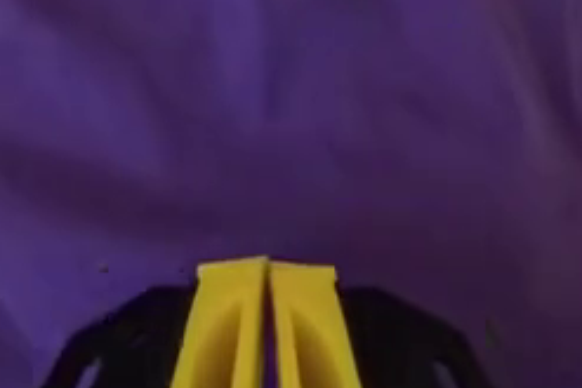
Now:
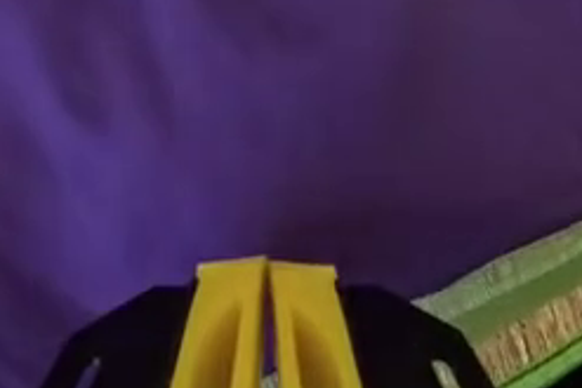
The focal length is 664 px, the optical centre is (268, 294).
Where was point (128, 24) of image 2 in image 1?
[279, 190]
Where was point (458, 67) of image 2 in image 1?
[552, 226]
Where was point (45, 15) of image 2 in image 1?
[202, 176]
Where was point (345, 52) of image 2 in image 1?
[462, 218]
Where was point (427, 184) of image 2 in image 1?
[527, 342]
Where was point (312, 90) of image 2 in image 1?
[436, 257]
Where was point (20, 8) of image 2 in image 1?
[177, 166]
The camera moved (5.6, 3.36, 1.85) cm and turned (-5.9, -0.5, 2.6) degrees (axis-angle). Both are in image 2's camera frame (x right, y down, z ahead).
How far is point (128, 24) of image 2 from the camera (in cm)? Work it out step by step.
Match in image 1: (279, 190)
Lens distortion: too large to triangulate
Depth by eye ≈ 23.3 cm
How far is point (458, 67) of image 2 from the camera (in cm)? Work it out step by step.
Match in image 1: (552, 226)
Lens distortion: too large to triangulate
Depth by eye ≈ 29.8 cm
